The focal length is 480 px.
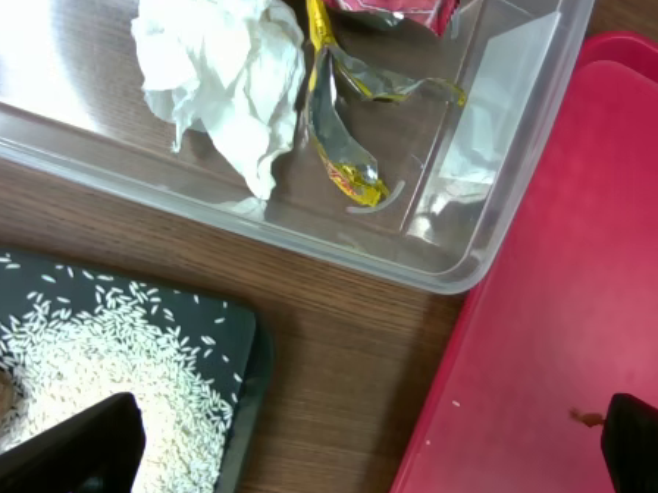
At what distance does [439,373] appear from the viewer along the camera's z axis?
305 mm

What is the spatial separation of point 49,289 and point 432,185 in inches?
8.59

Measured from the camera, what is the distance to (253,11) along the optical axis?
23.6 cm

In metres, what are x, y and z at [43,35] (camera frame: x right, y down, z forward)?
(-0.143, -0.106, 0.254)

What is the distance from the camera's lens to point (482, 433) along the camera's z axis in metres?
0.315

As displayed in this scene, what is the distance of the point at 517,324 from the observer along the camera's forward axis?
30.6 cm

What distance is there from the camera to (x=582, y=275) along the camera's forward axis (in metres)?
0.307

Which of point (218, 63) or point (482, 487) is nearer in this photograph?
point (218, 63)

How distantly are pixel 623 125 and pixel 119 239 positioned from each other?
31.8 centimetres

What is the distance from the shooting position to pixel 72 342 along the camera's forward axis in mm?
267

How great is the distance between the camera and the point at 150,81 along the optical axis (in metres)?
0.220

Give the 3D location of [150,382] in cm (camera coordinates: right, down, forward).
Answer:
(-9.8, 7.6, 27.4)

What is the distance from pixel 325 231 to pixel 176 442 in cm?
14.6

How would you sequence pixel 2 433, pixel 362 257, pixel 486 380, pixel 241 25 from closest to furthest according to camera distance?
pixel 362 257 → pixel 241 25 → pixel 2 433 → pixel 486 380

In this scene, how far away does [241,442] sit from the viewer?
0.286 m

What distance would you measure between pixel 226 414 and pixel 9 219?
0.510 ft

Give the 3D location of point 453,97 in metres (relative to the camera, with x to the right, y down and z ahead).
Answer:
(0.075, -0.089, 0.280)

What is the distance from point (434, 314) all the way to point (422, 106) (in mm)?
129

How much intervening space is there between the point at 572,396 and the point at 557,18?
25.2cm

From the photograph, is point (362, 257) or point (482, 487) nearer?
point (362, 257)

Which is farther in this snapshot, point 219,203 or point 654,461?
point 219,203

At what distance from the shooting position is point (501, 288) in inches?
11.86

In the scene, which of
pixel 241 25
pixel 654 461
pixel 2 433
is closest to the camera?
pixel 654 461
